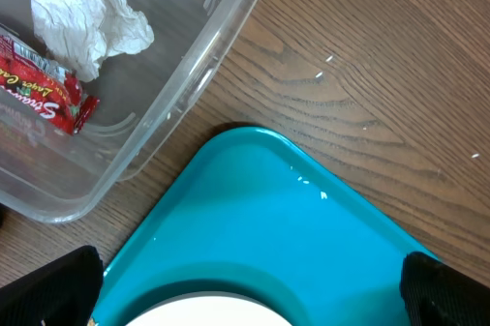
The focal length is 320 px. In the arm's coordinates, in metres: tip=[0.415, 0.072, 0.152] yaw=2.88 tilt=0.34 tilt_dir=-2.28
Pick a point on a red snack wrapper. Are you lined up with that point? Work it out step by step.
Red snack wrapper: pixel (31, 75)
Where the gripper would land: (221, 167)
Offset right in the image ≈ -0.118 m
Offset up in the image ≈ 0.065 m
Image right, in the arm's axes = (cos(yaw), sin(yaw)) = (cos(2.88), sin(2.88)) = (-0.966, 0.259)
Image up, in the arm's axes = (-sin(yaw), cos(yaw)) = (-0.259, -0.966)
Move = offset right × image right + offset up × image up = -0.118 × (-0.966, 0.259) + 0.065 × (-0.259, -0.966) = (0.097, -0.093) m
Target = tip + move = (0.415, 0.072) + (0.097, -0.093) = (0.512, -0.021) m
Distance to move = √(0.097² + (-0.093)²) = 0.134 m
Lined up (within 0.02 m)? 0.134 ≥ 0.02, so no
